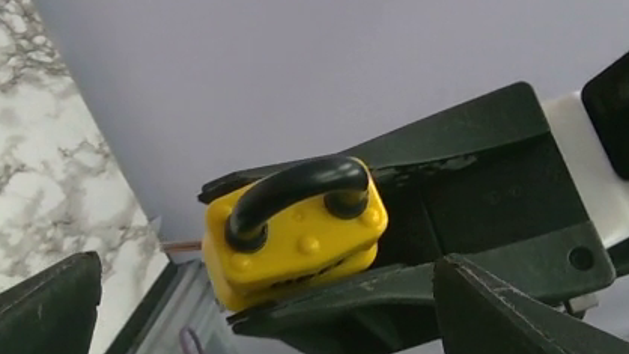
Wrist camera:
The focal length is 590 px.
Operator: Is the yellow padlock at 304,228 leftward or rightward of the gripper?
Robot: right
